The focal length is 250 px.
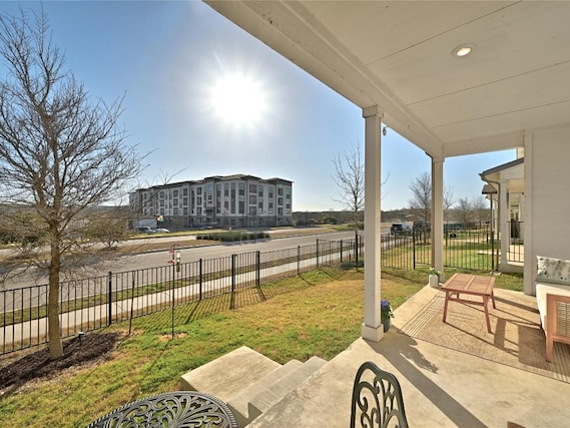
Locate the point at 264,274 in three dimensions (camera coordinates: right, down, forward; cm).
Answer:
(-64, 198, 829)

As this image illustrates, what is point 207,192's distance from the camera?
138 ft

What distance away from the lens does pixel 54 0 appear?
11.3 ft

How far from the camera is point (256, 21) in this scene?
186 centimetres

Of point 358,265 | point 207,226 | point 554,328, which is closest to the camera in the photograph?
point 554,328

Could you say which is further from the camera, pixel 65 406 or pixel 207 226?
pixel 207 226

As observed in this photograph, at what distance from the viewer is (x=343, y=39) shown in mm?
2275

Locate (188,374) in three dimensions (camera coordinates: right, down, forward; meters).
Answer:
(-1.07, 1.79, 2.85)

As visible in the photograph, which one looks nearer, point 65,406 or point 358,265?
point 65,406

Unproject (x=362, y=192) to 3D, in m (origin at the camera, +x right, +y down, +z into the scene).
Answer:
(3.32, -0.89, 10.63)

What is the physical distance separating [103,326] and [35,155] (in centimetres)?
305

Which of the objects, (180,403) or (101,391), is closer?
(180,403)

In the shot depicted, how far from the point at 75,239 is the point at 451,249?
550 inches

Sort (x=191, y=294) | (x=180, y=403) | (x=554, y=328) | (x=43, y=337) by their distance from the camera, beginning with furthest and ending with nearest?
(x=191, y=294)
(x=43, y=337)
(x=554, y=328)
(x=180, y=403)

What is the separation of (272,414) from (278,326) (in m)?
2.22

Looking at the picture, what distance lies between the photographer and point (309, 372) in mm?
2595

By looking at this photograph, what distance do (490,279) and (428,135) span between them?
9.02 ft

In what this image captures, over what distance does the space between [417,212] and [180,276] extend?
670 inches

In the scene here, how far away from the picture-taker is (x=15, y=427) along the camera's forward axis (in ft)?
7.85

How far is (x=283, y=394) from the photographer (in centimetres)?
224

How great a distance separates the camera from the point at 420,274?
6.98 meters

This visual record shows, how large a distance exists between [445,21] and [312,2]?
113 cm

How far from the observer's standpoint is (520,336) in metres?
3.16
